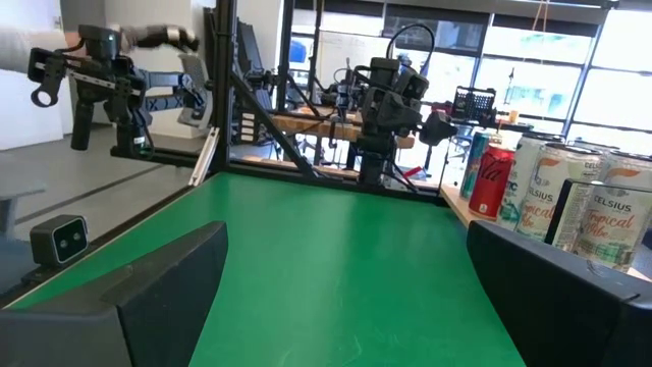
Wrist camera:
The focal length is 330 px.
How far is the surface at (x=631, y=126) from the surface at (x=515, y=54)? Use cm. Just the number.
148.2
Which is the far one, the surface at (x=631, y=126) or the surface at (x=242, y=349)?
surface at (x=631, y=126)
Checking: how far is the surface at (x=282, y=334) from the surface at (x=640, y=180)? Use cm. Just the number.
42.6
I'm wondering how far the surface at (x=535, y=276) is from the surface at (x=596, y=221). Use cm. Just the number.
42.7
